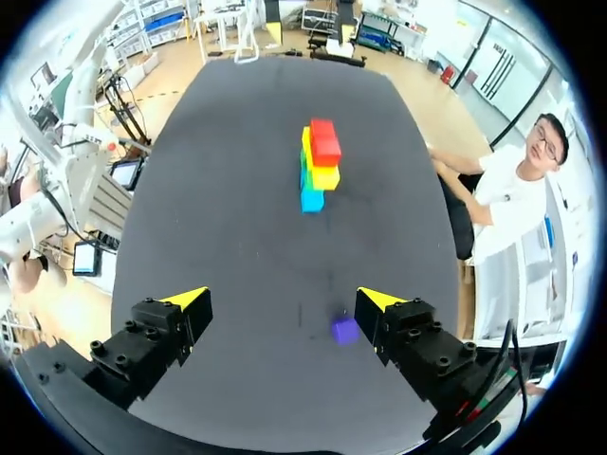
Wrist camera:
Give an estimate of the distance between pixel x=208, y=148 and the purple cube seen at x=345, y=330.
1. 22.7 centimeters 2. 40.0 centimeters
2
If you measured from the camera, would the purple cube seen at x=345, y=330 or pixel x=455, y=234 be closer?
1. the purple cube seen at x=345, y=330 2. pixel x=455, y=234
1
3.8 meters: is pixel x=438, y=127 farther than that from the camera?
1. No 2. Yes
1
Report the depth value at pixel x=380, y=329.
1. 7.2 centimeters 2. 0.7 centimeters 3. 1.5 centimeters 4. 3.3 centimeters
1
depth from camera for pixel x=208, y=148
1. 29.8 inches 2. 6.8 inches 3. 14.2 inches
3
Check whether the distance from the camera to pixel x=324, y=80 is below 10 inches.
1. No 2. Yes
1
